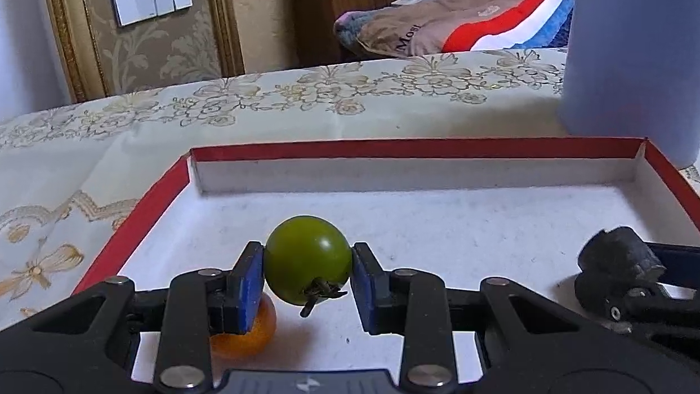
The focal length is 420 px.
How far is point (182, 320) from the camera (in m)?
0.08
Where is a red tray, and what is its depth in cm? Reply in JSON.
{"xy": [415, 149], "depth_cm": 25.5}
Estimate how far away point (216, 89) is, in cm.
47.8
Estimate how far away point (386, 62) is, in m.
0.51
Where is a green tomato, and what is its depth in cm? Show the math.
Position in the image: (308, 260)
Edge pixels: (283, 221), (328, 298)
Span in the image = √((328 - 283)² + (298 - 221)²) = 89 px
Actual span ≈ 3.1 cm
Distance = focal length · actual span / span in the image = 420 · 3.1 / 89 = 14.6 cm
